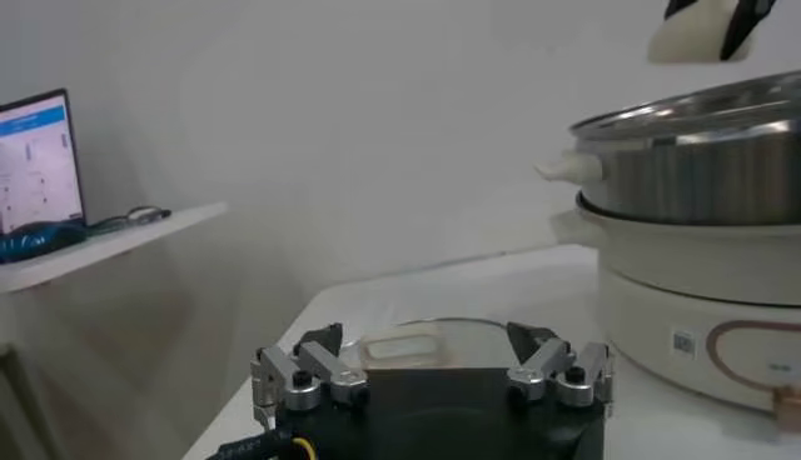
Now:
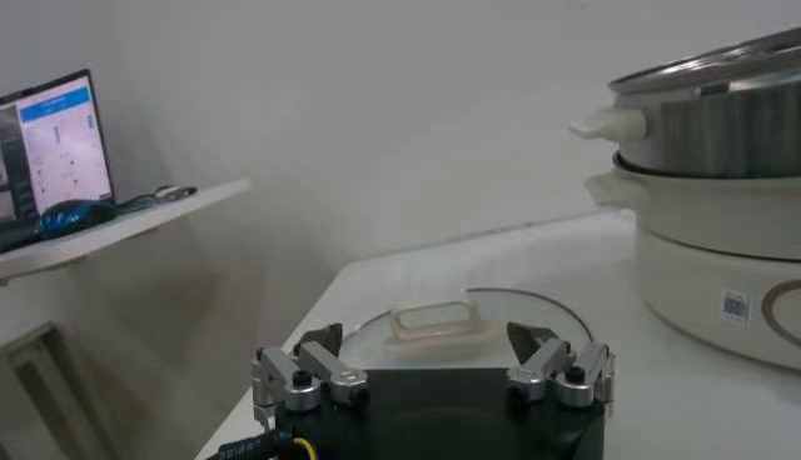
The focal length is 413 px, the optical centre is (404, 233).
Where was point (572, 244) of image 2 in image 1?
[542, 274]
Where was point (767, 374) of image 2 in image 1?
[715, 408]
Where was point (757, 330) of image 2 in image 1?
[705, 366]
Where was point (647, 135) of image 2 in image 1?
[604, 179]
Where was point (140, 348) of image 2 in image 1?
[106, 372]
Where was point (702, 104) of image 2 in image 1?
[654, 154]
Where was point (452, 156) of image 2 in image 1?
[428, 185]
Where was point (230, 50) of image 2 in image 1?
[211, 75]
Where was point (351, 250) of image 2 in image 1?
[326, 275]
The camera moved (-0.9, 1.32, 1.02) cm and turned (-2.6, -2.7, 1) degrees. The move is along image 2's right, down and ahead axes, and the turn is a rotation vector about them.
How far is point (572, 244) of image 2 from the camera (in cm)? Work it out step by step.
Match in image 1: (542, 274)
Lens distortion: small
With the camera's turn undone = (542, 274) rotated by (2.6, 2.7, -1) degrees = (564, 253)
Disparity in y = 253 - 244 = 9 px, too small to triangulate
Depth by eye: about 60.2 cm
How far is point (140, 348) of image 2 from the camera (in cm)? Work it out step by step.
Match in image 1: (106, 372)
Lens distortion: small
With the camera's turn undone = (106, 372) rotated by (2.6, 2.7, -1) degrees = (141, 352)
Disparity in y = 352 - 348 = 4 px, too small to triangulate
Depth by eye: about 97.7 cm
